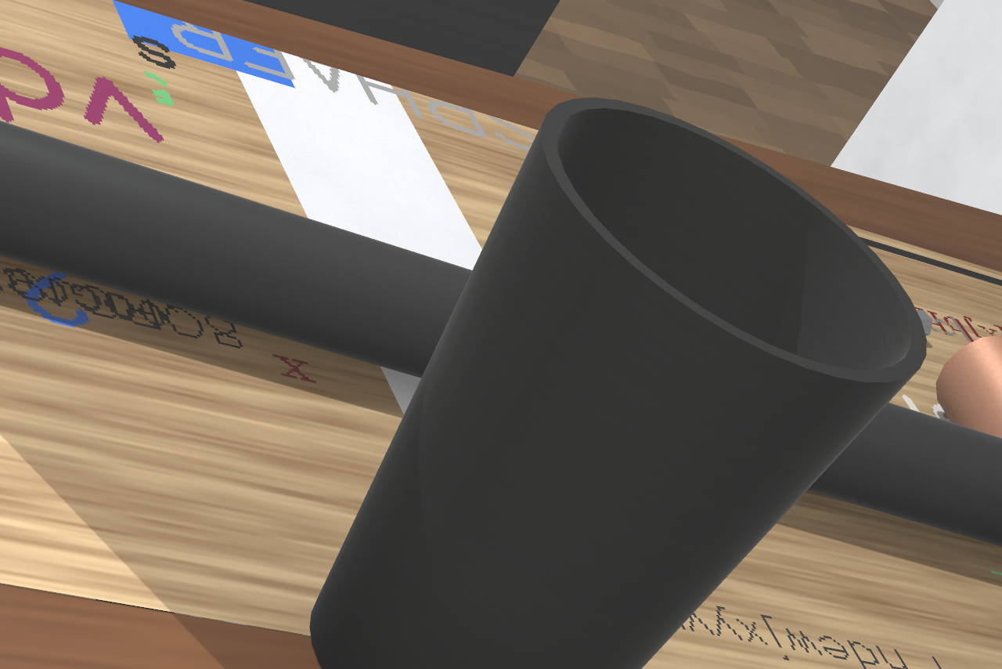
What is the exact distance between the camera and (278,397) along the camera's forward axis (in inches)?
21.47

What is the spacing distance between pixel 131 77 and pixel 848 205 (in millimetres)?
255

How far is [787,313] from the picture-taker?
48.4cm

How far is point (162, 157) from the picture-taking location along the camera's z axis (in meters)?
0.602

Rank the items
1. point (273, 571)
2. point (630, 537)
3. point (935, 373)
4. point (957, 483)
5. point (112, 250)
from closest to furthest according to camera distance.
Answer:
1. point (630, 537)
2. point (273, 571)
3. point (112, 250)
4. point (957, 483)
5. point (935, 373)

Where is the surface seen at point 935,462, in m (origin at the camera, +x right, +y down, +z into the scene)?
(0.099, 0.029, 0.630)

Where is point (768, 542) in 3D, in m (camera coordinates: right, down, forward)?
(0.059, 0.046, 0.604)

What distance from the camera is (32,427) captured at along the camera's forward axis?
49.3 centimetres

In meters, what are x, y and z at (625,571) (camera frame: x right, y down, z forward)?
(0.020, 0.038, 0.447)

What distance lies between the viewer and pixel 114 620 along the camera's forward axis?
1.509 feet

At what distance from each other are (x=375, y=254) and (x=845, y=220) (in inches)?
10.30

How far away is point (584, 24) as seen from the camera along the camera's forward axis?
3.220 meters

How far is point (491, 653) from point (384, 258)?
12.4 cm

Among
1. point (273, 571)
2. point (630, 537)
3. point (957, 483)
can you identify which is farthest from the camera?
point (957, 483)

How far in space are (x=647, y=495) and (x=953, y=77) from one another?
2107mm

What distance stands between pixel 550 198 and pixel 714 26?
3058mm

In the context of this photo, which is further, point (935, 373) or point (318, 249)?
point (935, 373)

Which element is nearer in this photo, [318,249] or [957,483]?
[318,249]

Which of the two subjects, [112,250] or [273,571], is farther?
[112,250]

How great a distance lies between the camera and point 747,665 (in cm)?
55.6

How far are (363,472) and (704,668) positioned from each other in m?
0.078

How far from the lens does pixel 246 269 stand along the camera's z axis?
0.541 metres

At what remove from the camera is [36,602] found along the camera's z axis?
0.453 meters
